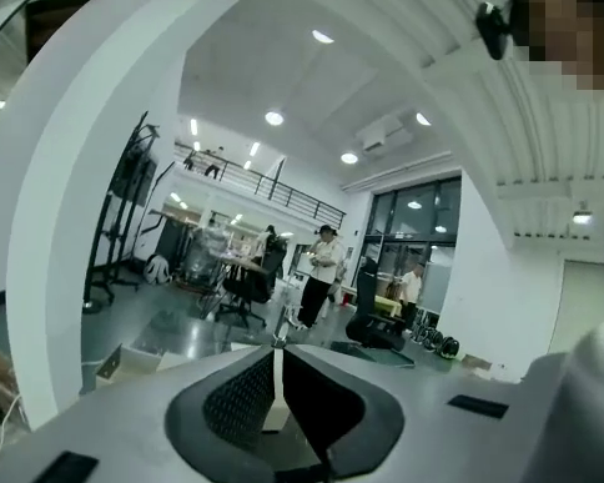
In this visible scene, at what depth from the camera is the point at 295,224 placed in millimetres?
7096

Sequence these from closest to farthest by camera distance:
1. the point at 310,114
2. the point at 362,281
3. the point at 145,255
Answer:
the point at 362,281, the point at 145,255, the point at 310,114

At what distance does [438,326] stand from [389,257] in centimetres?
265.7

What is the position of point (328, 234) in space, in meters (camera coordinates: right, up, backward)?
(0.421, 0.118, -2.954)

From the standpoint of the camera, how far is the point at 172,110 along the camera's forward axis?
2144mm

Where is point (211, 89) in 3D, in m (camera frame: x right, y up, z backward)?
(-2.557, 4.706, -4.436)

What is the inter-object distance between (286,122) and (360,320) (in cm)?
651.9

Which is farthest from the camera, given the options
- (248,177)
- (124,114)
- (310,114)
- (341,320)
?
(248,177)

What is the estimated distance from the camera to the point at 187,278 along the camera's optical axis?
8.752ft

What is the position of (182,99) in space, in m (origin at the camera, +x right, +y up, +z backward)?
(-3.738, 4.837, -4.648)

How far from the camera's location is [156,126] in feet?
4.23

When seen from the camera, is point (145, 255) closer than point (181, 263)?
Yes

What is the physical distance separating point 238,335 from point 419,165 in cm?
670.1

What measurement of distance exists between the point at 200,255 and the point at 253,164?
5.74m

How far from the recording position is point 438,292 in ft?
13.71

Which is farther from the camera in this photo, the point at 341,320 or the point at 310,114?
the point at 310,114

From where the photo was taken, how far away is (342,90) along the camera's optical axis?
4.41m

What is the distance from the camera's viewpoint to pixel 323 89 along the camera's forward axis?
448.2cm

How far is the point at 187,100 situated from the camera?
4.73 m

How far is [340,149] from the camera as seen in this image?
22.126 feet

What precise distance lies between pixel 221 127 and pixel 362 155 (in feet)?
17.38

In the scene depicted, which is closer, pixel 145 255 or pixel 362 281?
pixel 362 281

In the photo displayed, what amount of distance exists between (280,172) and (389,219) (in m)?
4.42
